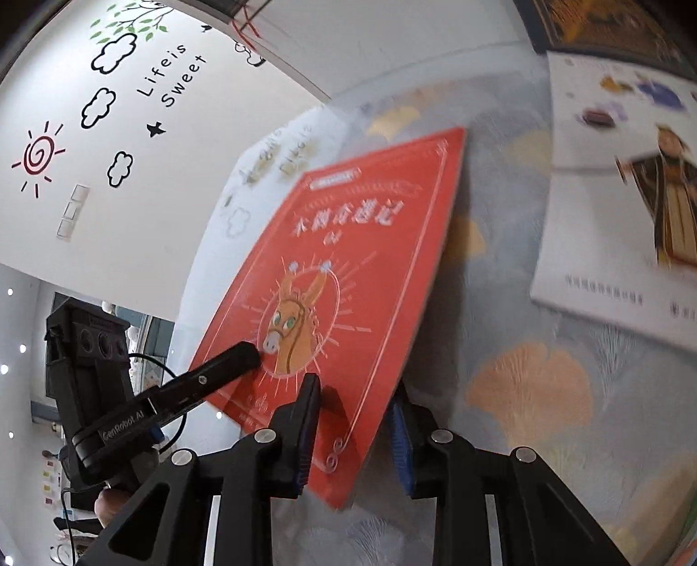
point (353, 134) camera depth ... 25.1 centimetres.
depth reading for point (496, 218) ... 12.5 centimetres.
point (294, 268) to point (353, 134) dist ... 15.9 centimetres.
